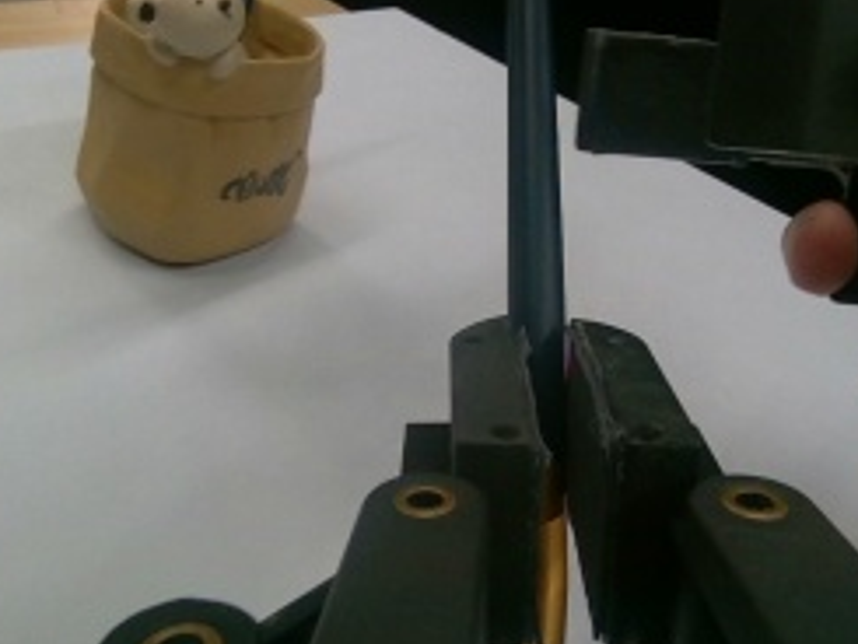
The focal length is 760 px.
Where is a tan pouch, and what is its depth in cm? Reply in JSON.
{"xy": [190, 173], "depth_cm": 25.4}
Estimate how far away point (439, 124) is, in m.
0.44
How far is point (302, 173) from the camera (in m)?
0.30
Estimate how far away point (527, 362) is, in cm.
10.4
